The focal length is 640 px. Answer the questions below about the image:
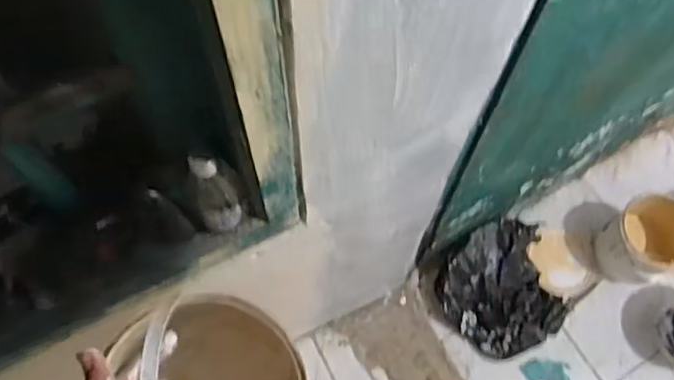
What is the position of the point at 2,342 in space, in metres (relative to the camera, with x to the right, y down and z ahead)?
(-0.386, 0.176, 0.744)

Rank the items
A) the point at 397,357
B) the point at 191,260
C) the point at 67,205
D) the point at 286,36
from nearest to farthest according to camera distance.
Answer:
the point at 286,36 < the point at 67,205 < the point at 191,260 < the point at 397,357

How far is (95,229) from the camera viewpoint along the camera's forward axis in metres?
0.69

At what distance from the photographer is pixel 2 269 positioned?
0.71 m

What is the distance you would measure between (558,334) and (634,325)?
18.9 cm

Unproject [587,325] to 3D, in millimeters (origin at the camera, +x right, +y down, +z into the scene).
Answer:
(626, 339, 1572)

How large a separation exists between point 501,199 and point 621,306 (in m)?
0.46

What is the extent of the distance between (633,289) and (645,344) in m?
0.14

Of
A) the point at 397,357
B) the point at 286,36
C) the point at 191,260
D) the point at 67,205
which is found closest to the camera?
the point at 286,36

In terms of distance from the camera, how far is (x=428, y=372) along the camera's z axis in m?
1.53

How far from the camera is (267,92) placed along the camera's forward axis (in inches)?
20.31

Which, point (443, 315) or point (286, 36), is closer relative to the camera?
point (286, 36)

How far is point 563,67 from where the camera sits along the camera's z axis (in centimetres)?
86.8

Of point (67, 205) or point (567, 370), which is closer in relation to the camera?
point (67, 205)

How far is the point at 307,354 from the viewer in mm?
1553

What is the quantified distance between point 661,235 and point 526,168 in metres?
0.49

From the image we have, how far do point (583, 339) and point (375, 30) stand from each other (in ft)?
4.31

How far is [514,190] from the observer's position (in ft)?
4.60

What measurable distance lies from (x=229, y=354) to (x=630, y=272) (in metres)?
1.19

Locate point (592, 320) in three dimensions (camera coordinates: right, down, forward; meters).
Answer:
(0.641, 0.327, 1.577)

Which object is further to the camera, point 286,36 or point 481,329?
point 481,329

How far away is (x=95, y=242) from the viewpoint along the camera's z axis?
0.69 meters

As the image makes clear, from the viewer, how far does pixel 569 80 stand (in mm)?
929
